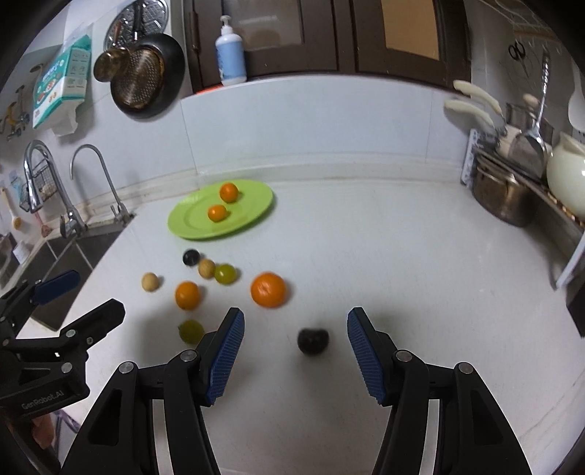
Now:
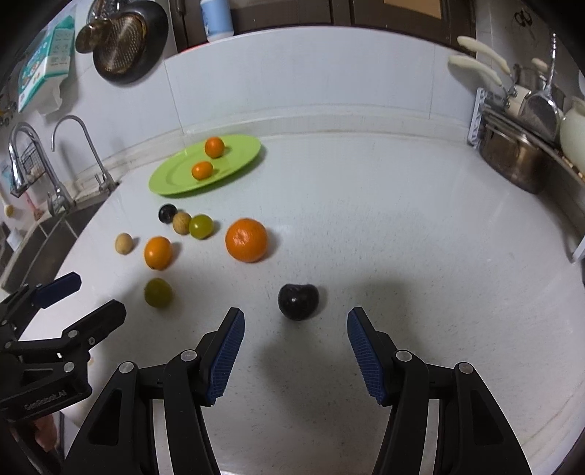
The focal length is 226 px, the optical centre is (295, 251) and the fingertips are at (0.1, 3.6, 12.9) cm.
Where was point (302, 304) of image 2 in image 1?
[316, 343]
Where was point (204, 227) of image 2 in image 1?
[228, 275]
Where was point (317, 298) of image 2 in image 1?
[328, 338]
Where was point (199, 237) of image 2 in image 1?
[224, 283]
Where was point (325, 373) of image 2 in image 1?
[334, 395]
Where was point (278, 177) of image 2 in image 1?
[289, 227]
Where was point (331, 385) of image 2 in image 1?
[340, 403]
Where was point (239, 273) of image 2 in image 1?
[261, 317]
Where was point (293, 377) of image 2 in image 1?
[308, 399]
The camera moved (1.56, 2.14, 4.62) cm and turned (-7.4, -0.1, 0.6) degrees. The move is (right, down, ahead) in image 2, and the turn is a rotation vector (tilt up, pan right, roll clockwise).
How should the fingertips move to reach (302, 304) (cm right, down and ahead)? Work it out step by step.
Match in image 1: (316, 343)
Lens distortion: too large to triangulate
Estimated depth ~ 15.4 cm
Right of the camera = (x - centre x) * depth / focal length = (302 - 295) * 15.4 / 226 = 0.5 cm
Down from the camera = (y - centre y) * depth / focal length = (304 - 251) * 15.4 / 226 = 3.6 cm
From the fingertips = (right, down, depth) - fingertips = (0.5, 3.6, 15.4) - (0.1, 3.6, 12.9) = (0.4, 0.0, 2.5) cm
Would closing now pinch that exact spot? no
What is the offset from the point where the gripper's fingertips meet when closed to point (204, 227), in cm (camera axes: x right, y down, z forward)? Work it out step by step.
Match in image 1: (228, 275)
Lens distortion: too large to triangulate
Estimated depth ~ 22.9 cm
Right of the camera ~ -9.9 cm
Down from the camera ~ -2.6 cm
From the fingertips = (right, down, depth) - fingertips = (-9.9, -2.6, 22.9) - (0.1, 3.6, 12.9) = (-10.0, -6.2, 10.0) cm
Would closing now pinch that exact spot? no
